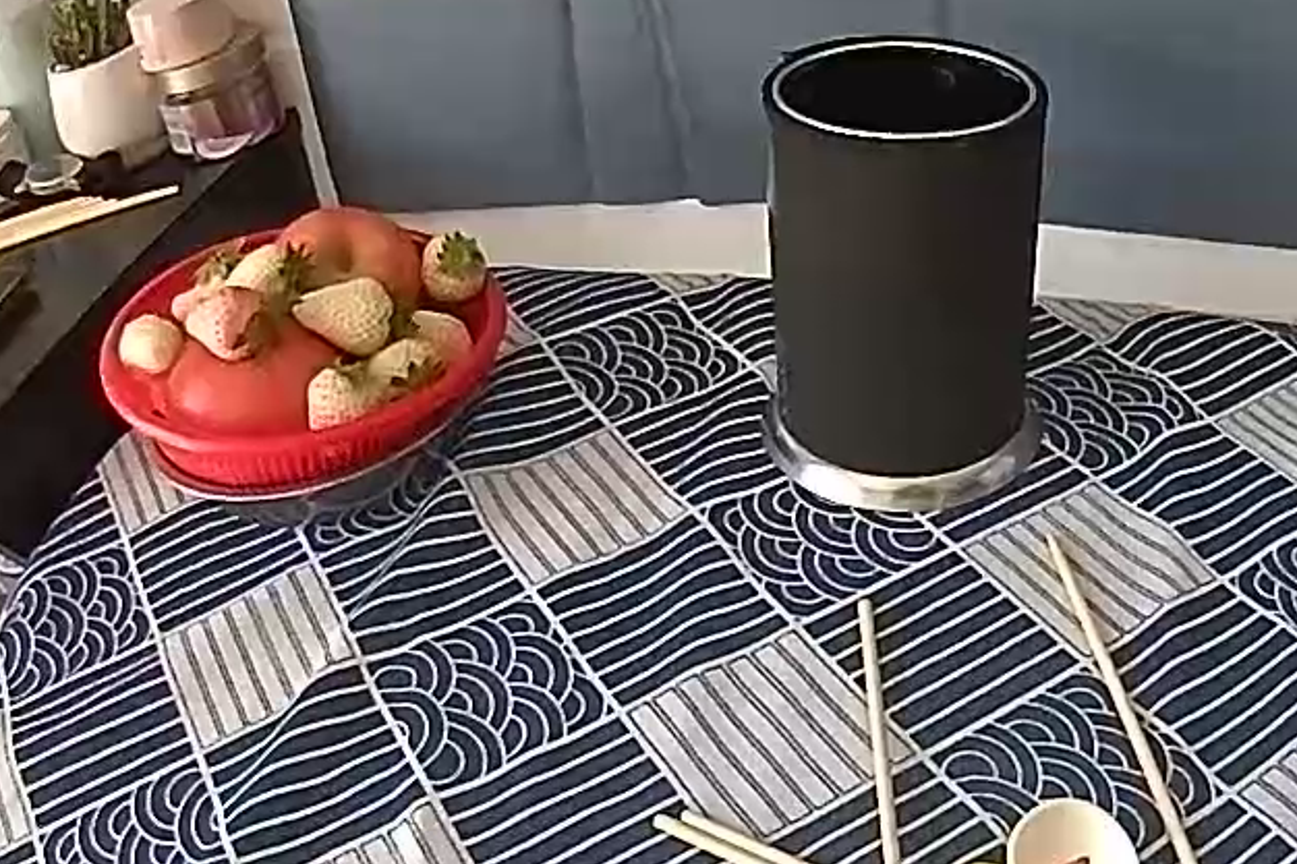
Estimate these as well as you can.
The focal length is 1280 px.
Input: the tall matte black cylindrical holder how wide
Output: 3.8in
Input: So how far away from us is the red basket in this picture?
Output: 17.8in
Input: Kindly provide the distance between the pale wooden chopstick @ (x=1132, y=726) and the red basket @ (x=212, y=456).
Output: 14.1in
